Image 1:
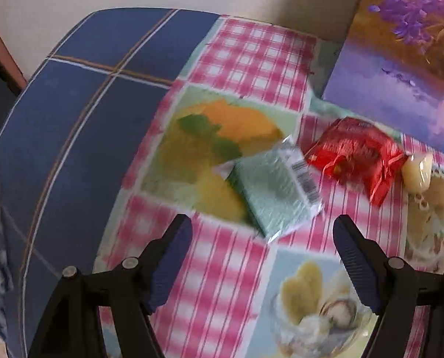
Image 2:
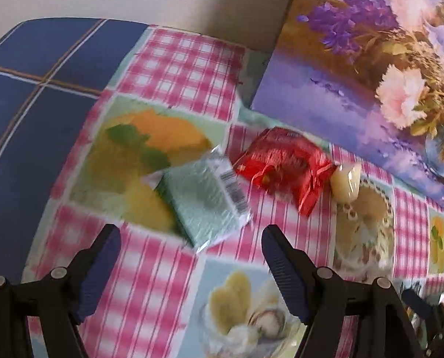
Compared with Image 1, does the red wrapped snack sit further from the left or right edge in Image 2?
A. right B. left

A. right

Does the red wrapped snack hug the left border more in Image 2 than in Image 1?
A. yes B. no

A. yes

